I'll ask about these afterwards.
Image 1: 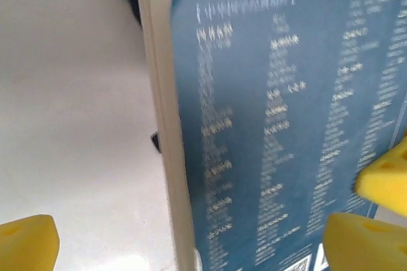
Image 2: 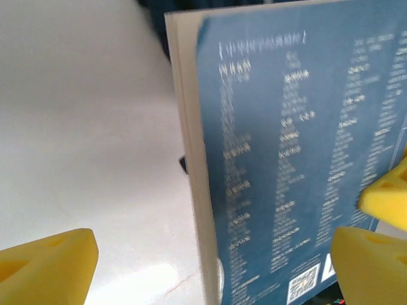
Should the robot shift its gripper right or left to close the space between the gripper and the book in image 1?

Right

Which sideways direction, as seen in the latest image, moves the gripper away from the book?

Left

